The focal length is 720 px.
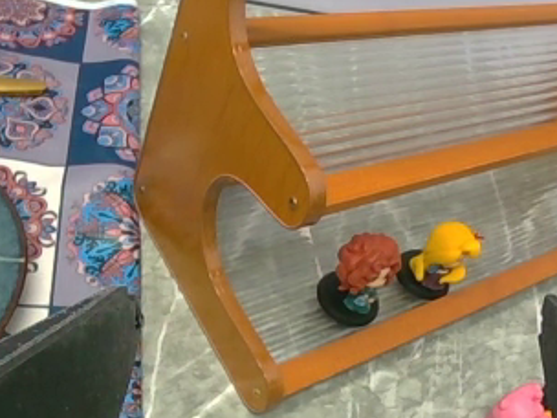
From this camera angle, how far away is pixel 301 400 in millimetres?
468

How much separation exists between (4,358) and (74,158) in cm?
44.5

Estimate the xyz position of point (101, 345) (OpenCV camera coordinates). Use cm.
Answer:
(-3.2, 2.5, 13.4)

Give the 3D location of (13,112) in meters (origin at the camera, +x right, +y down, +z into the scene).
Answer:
(-0.191, -0.070, 0.550)

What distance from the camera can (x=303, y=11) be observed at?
2.553 ft

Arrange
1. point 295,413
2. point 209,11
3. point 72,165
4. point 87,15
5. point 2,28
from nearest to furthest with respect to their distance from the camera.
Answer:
point 209,11
point 295,413
point 72,165
point 2,28
point 87,15

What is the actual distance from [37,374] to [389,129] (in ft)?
1.12

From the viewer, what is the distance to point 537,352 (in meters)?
0.56

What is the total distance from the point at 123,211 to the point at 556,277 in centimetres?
37.8

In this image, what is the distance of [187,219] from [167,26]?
10.78 inches

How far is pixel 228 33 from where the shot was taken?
38.0cm

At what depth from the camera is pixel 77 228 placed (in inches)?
19.62

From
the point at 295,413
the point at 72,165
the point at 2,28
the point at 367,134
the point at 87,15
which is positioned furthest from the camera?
the point at 87,15

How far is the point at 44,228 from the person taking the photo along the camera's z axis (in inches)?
19.37

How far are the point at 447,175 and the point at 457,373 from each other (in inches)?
7.18

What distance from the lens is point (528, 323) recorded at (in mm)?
576

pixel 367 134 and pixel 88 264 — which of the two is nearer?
pixel 367 134

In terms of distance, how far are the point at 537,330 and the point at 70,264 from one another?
366 mm

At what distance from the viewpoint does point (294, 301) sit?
0.52 metres

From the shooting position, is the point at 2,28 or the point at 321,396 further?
the point at 2,28

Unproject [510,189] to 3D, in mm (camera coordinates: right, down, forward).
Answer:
(227, -19, 683)

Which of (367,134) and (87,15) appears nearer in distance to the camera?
(367,134)

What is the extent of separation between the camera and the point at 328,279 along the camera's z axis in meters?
0.50
